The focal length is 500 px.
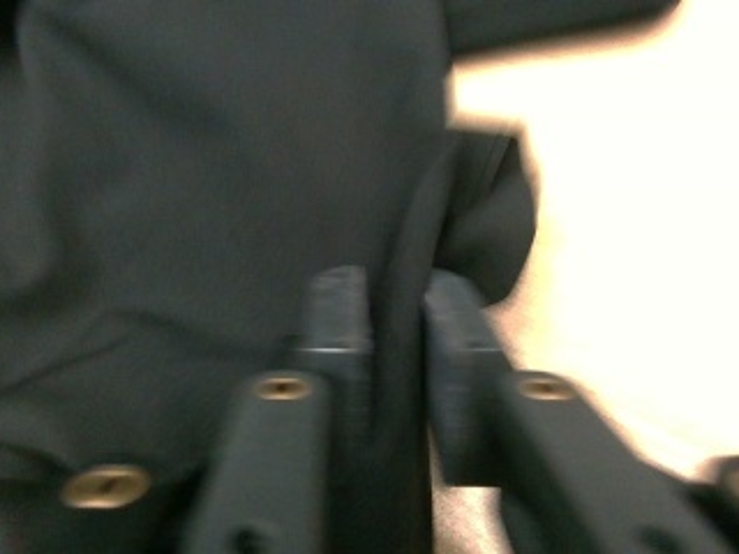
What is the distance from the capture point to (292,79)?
0.624ft

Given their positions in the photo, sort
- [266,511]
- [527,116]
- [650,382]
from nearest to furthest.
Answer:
[266,511] < [650,382] < [527,116]

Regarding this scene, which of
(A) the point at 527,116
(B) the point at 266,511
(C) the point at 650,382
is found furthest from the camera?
(A) the point at 527,116

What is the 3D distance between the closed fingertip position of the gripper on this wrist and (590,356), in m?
0.069

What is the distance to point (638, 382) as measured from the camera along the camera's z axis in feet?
0.468

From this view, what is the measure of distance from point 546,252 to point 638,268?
2.8 centimetres

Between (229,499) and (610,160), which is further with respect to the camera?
(610,160)

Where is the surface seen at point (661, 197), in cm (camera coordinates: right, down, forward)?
(9.6, -2.6, 17.1)

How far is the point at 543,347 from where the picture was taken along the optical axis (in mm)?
144

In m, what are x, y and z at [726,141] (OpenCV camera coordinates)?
(0.123, -0.047, 0.179)

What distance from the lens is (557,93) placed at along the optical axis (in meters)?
0.193

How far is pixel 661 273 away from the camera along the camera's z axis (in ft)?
0.519

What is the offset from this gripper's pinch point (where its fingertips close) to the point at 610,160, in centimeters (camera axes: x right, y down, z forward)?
(8.1, -4.9, 6.6)

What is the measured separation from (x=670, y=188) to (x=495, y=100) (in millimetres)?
68

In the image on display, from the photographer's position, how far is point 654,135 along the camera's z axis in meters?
0.182

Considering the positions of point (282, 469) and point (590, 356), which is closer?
point (282, 469)

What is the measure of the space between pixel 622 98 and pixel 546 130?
32 millimetres

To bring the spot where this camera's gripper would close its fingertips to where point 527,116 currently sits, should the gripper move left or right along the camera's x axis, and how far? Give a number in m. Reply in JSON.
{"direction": "right", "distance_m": 0.056}

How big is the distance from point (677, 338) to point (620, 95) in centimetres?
9.5

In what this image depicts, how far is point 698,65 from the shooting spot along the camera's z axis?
0.195 meters

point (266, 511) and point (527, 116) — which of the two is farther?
point (527, 116)

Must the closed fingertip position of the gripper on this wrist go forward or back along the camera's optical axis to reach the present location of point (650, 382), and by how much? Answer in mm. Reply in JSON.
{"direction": "forward", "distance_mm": 31}

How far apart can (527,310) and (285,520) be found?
0.118 meters

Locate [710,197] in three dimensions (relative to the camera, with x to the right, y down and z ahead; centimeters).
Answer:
(11.1, -2.6, 16.9)

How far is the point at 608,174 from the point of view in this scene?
17.6 centimetres

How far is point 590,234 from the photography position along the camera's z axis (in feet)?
0.546
